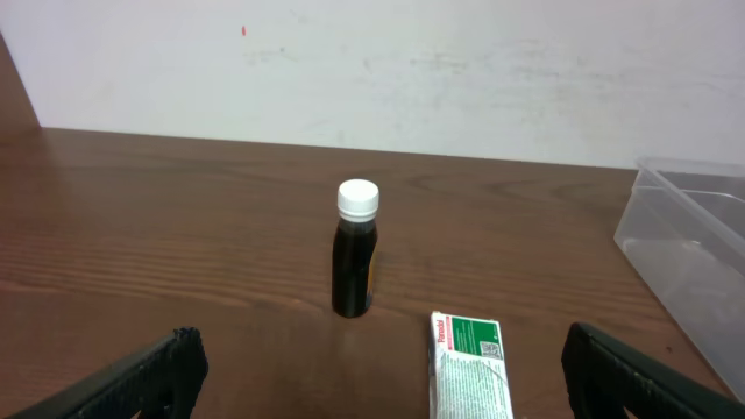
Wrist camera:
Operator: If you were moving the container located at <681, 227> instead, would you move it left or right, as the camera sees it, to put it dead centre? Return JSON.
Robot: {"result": "left"}
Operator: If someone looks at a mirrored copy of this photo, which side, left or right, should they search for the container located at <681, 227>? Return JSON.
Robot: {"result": "left"}
